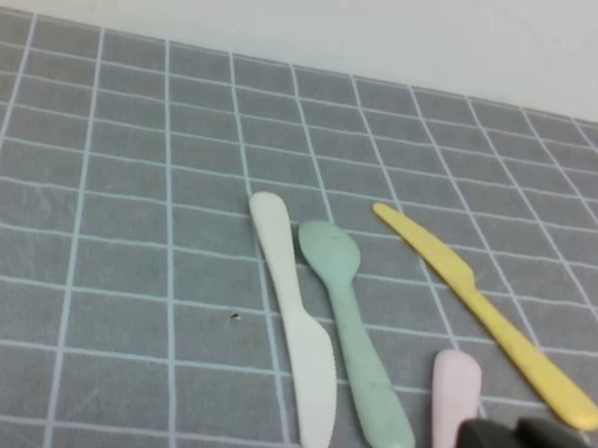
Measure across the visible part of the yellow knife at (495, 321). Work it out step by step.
Real size ≈ 17.9 cm
Edges: (388, 205), (594, 429)
Size in pixels = √((594 - 388)² + (429 - 205)²) = 304 px
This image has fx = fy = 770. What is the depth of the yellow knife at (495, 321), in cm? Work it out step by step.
Depth = focal length × real size / size in pixels = 770 × 17.9 / 304 = 45.3 cm
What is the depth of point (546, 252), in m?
0.496
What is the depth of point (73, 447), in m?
0.307
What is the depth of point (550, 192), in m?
0.557
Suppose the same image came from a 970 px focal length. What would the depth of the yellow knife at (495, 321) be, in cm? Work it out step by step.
Depth = focal length × real size / size in pixels = 970 × 17.9 / 304 = 57.1 cm
